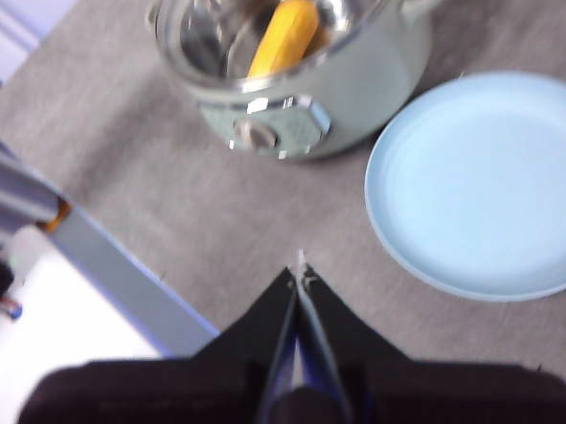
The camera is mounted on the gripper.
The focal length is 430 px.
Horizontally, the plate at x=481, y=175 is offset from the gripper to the right.
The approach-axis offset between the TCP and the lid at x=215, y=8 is thirty-eight centimetres.
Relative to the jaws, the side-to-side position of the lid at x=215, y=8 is nine centimetres to the left.
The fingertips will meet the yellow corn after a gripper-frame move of zero centimetres to the left, seven centimetres up and thirty-four centimetres forward.
